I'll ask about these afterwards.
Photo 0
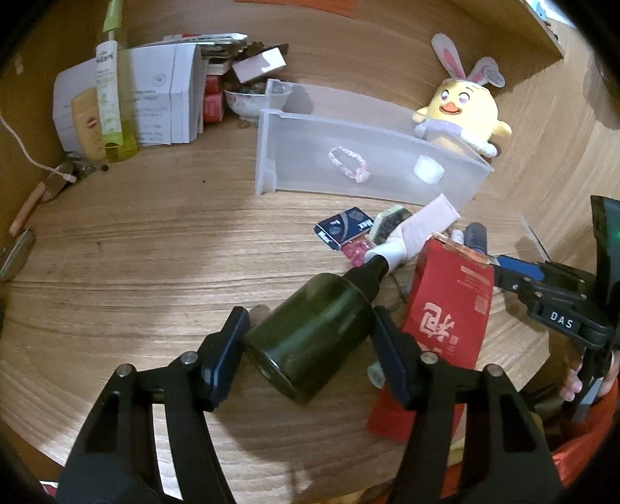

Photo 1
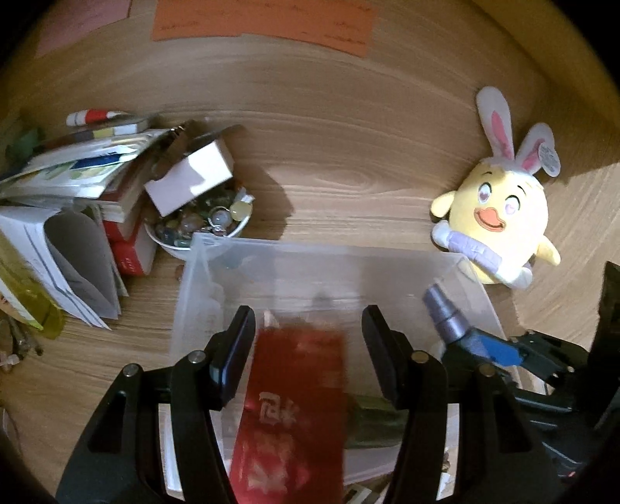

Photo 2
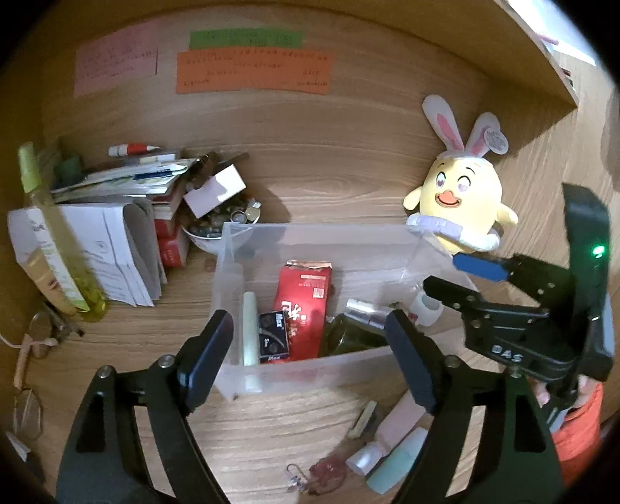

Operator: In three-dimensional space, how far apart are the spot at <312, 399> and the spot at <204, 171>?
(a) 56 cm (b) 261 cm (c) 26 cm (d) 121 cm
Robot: (c) 26 cm
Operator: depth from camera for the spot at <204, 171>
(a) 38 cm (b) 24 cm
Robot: (b) 24 cm
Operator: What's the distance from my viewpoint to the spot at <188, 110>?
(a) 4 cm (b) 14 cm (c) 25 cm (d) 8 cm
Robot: (c) 25 cm
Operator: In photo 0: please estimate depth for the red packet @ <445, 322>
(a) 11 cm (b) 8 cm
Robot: (a) 11 cm
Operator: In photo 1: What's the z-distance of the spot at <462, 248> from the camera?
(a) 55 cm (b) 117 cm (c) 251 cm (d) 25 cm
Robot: (d) 25 cm
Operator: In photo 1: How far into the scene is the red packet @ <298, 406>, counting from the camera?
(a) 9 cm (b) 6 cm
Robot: (a) 9 cm
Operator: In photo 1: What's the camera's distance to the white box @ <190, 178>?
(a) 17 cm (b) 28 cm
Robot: (a) 17 cm
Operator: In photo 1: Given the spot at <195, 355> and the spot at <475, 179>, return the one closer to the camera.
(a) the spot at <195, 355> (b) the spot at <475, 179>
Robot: (a) the spot at <195, 355>
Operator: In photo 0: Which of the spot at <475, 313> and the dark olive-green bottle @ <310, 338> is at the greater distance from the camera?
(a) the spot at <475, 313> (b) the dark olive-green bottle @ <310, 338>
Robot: (a) the spot at <475, 313>
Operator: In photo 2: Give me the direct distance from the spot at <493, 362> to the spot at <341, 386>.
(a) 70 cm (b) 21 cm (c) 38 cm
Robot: (b) 21 cm
